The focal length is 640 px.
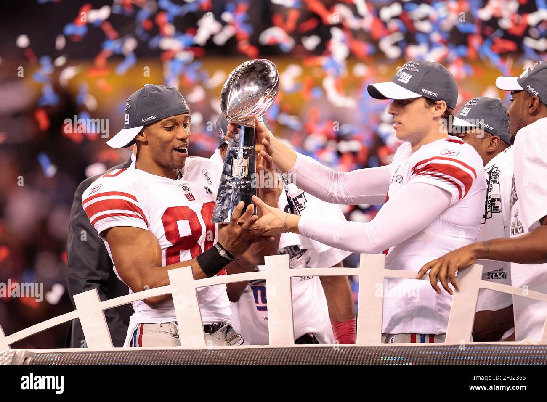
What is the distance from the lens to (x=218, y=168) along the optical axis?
2160 millimetres

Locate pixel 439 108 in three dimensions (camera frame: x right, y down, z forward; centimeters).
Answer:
(50, -28, 190)

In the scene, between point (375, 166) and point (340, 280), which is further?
point (375, 166)

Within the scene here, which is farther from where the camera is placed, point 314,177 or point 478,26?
point 478,26

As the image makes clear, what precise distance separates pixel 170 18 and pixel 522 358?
11.6ft

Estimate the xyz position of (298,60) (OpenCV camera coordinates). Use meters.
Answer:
(0.17, -0.92, 4.15)

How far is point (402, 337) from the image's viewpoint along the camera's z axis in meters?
1.76

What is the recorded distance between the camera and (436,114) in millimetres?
1894

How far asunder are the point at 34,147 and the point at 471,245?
3241mm

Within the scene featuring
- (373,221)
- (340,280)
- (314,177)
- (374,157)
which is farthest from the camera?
(374,157)

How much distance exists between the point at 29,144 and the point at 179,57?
1118 millimetres

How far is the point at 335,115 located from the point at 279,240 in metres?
2.04

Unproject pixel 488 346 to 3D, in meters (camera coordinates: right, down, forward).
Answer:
(0.47, 0.32, 1.39)

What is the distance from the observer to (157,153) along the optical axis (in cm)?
201

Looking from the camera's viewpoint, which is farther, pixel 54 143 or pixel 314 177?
pixel 54 143

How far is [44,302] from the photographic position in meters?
3.95

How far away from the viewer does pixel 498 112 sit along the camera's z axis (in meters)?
2.70

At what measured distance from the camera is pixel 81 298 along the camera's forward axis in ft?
5.01

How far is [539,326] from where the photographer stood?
182cm

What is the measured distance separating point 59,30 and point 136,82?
1.98 feet

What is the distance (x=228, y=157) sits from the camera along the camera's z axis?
5.81ft

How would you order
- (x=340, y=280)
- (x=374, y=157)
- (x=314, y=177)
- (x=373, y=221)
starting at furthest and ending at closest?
(x=374, y=157), (x=340, y=280), (x=314, y=177), (x=373, y=221)

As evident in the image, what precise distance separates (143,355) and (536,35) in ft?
12.1
